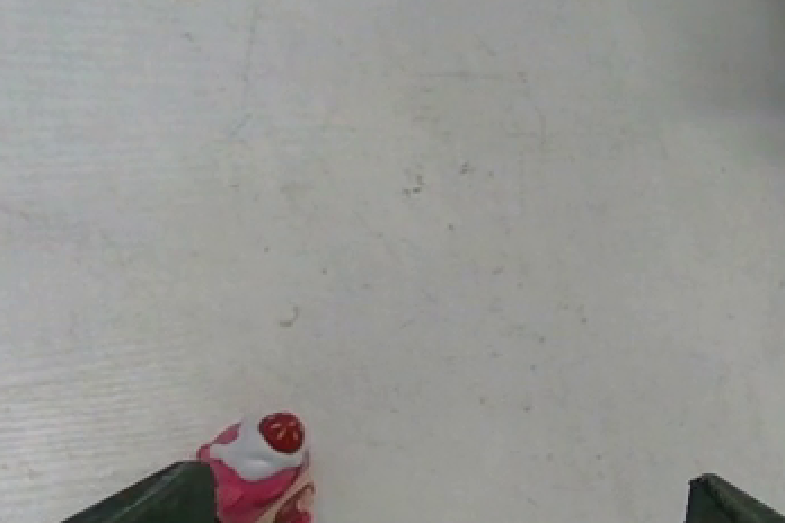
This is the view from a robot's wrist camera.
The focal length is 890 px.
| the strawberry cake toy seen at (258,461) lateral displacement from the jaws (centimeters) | 5.8 left |
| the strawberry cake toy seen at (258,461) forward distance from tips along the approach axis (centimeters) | 6.2 |
